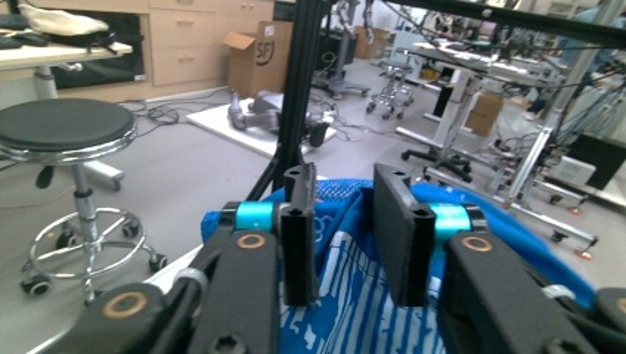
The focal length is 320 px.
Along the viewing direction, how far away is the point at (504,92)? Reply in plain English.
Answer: The point at (504,92) sits about 3.11 m away.
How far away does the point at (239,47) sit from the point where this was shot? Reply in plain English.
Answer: Estimated at 2.57 m.
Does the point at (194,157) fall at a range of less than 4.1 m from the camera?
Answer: yes
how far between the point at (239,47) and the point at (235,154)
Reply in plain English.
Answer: Roughly 1.10 m.
